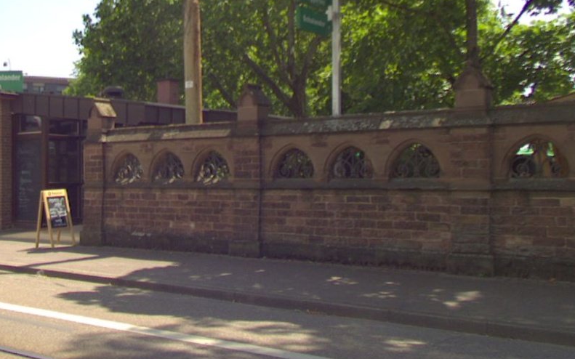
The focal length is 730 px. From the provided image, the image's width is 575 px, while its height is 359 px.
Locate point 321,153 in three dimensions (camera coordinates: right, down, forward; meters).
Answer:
(0.49, -0.40, 11.83)

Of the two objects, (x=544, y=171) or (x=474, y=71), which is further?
(x=474, y=71)

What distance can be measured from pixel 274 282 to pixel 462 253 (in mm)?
2589

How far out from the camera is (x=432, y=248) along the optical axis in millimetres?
11044

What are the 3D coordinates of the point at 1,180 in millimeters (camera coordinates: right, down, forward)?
(-6992, 41, 16934)

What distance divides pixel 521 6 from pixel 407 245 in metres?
4.87

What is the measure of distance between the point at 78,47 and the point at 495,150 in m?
23.3

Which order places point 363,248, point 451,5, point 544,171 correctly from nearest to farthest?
point 363,248
point 544,171
point 451,5

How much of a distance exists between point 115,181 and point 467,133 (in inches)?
259

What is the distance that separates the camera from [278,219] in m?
12.1

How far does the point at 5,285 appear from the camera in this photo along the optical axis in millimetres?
10986

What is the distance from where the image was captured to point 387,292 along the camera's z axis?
10.3m

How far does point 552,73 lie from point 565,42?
1.00m

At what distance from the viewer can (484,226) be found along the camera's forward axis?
1063cm

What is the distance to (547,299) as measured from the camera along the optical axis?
9.78m

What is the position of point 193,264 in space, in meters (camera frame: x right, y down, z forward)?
(-1.63, 1.45, 12.65)

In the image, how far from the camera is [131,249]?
13503mm

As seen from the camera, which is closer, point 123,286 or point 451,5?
point 123,286

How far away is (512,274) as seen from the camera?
10.5m

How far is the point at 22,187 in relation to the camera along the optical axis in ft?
55.9

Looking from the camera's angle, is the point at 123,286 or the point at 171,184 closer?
the point at 123,286

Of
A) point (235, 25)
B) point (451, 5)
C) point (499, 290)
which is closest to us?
point (499, 290)

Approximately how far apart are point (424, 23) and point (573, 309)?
5741mm
